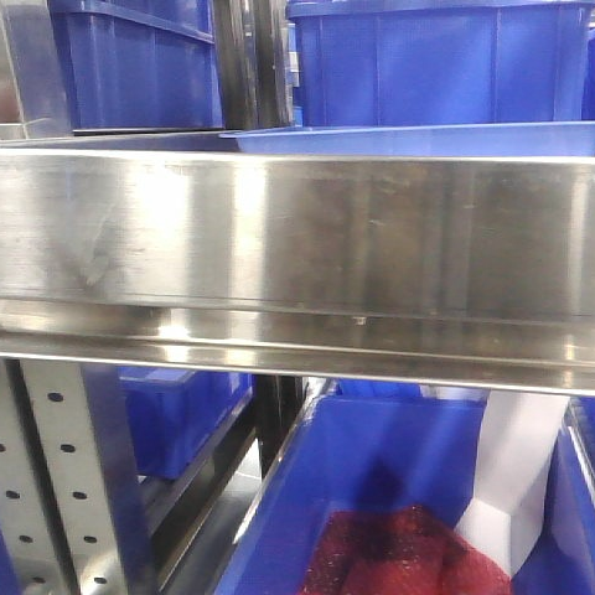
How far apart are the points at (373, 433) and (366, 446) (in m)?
0.027
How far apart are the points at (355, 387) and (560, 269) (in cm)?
71.1
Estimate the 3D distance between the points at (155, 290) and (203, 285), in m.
0.023
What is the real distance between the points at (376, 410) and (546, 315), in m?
0.652
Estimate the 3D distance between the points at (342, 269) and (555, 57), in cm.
55.5
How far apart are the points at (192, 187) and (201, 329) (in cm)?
8.2
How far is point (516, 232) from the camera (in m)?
0.248
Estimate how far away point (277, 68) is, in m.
1.010
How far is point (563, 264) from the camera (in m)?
0.249
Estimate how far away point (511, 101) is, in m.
0.715
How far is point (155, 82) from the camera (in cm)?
87.8
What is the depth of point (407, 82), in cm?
72.4
